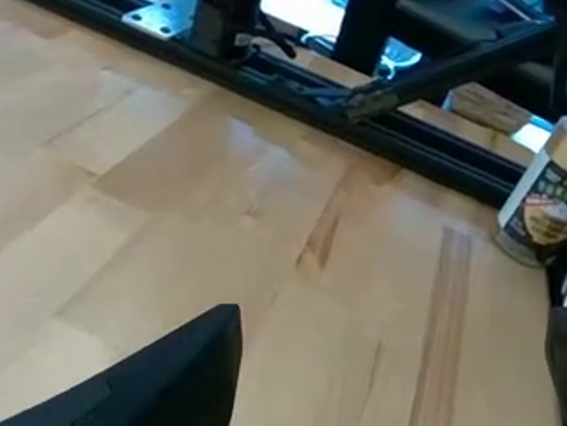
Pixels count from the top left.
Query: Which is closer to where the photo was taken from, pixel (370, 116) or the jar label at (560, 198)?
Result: The jar label at (560, 198) is nearer.
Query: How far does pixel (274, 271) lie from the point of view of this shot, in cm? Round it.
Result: Close to 36 centimetres.
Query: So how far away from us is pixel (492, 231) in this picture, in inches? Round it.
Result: It's roughly 19 inches from the lens.
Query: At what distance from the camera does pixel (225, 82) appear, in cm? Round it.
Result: 53 centimetres from the camera.
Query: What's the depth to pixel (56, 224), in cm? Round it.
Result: Pixel (56, 224) sits about 34 centimetres away.
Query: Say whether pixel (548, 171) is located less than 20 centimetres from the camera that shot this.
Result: no
